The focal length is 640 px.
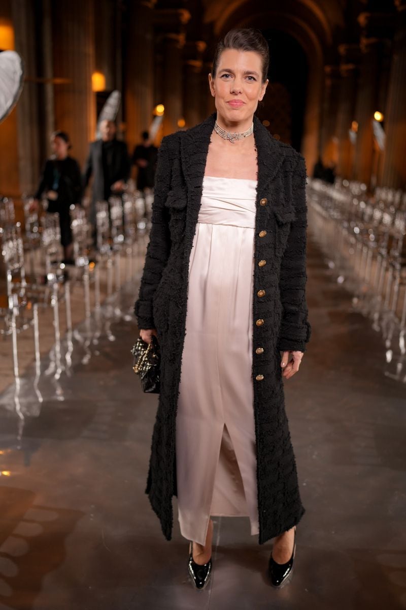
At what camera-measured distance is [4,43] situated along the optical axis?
41.5ft

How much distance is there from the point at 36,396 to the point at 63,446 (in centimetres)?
99

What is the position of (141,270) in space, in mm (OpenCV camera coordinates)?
(-1116, -634, 11641)

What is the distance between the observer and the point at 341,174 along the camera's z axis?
36812mm

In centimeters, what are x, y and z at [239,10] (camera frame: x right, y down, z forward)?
(277, -2210, 4794)

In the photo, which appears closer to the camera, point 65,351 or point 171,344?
point 171,344

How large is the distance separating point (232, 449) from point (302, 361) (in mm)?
3758

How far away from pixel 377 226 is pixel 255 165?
29.8 ft

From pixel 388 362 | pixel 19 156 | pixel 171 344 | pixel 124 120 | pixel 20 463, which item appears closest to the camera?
pixel 171 344

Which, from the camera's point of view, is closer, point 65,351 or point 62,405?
point 62,405

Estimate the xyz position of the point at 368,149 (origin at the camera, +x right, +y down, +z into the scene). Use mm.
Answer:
(7708, -7236, 29672)

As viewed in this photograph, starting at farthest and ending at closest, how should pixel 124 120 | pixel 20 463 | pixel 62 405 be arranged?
pixel 124 120, pixel 62 405, pixel 20 463

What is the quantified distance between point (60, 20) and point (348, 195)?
8.59 metres

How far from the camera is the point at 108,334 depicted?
23.9 feet

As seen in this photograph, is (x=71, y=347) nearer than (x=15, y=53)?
No

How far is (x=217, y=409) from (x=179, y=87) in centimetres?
3264

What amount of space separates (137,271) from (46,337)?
4278mm

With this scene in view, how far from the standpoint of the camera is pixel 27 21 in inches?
559

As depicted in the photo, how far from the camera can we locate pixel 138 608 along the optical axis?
3.03 meters

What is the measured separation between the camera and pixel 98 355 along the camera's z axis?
257 inches

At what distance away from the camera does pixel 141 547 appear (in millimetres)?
3482

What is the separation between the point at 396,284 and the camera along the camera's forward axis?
9.22 m

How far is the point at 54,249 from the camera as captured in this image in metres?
6.72
